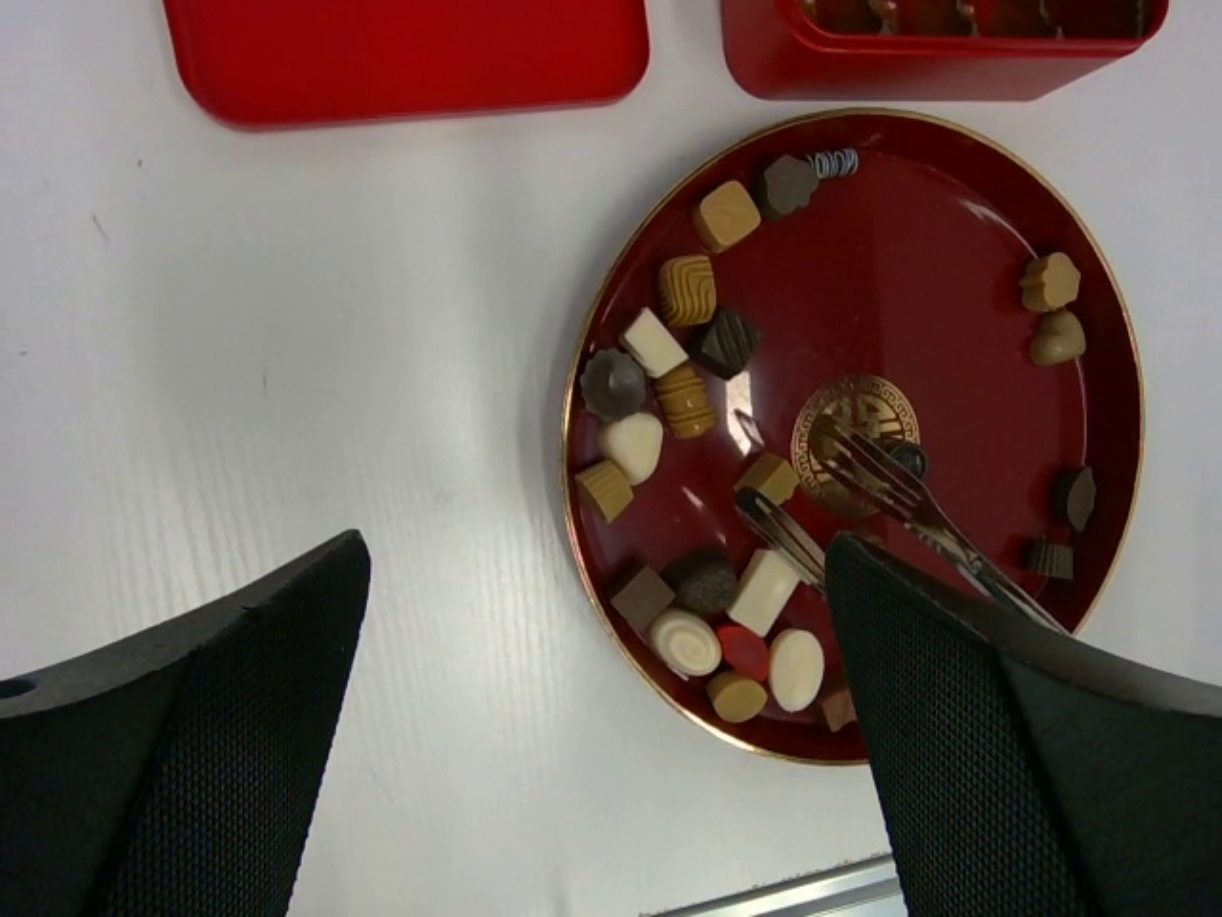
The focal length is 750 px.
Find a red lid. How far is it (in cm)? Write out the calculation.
Location: (260, 62)
Edge pixels: (178, 63), (646, 63)
Apparent size = 646 - 178 = 468 px
Real size ≈ 18.6 cm
Depth = focal length · real size / apparent size = 750 · 18.6 / 468 = 29.8 cm
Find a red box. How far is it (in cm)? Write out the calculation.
Location: (778, 56)
Edge pixels: (724, 49), (1133, 49)
Apparent size = 1133 - 724 = 409 px
Real size ≈ 17.6 cm
Depth = focal length · real size / apparent size = 750 · 17.6 / 409 = 32.3 cm
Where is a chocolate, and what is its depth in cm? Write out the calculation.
Location: (722, 344)
Edge pixels: (707, 368), (741, 317)
Apparent size = √((741 - 707)² + (368 - 317)²) = 61 px
Real size ≈ 2.7 cm
Depth = focal length · real size / apparent size = 750 · 2.7 / 61 = 33.2 cm
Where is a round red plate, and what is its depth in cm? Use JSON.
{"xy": [888, 281], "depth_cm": 36.1}
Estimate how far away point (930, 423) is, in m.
0.37
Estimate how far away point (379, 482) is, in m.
0.32
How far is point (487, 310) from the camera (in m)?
0.32
